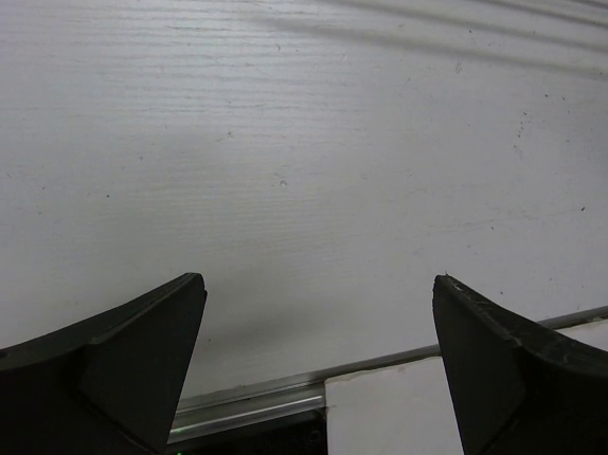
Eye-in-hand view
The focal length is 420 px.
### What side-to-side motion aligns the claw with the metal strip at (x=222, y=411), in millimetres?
For the metal strip at (x=222, y=411): 66 mm left.

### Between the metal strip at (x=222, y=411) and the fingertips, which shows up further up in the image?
In the image, the fingertips appear further up.

